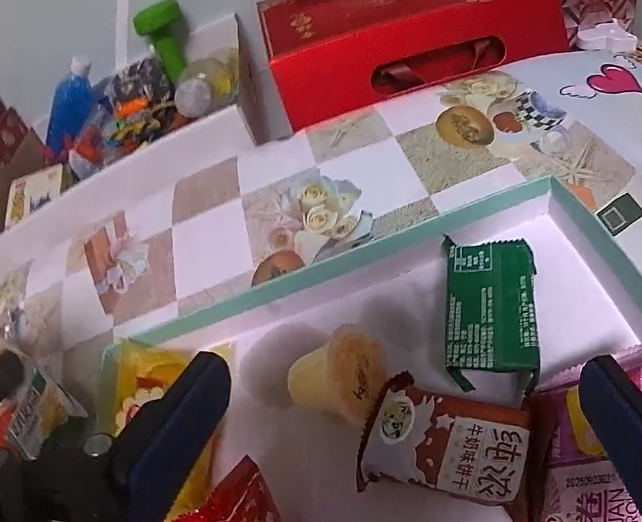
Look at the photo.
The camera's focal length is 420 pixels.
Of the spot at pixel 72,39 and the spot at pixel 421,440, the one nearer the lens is the spot at pixel 421,440.
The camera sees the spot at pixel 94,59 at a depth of 54.6 cm.
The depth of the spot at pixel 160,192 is 35.8 cm.
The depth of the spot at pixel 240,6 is 53.7 cm.
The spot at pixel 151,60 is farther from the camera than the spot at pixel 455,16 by 16.3 cm.
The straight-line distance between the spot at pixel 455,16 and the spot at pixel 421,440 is 39.5 cm.
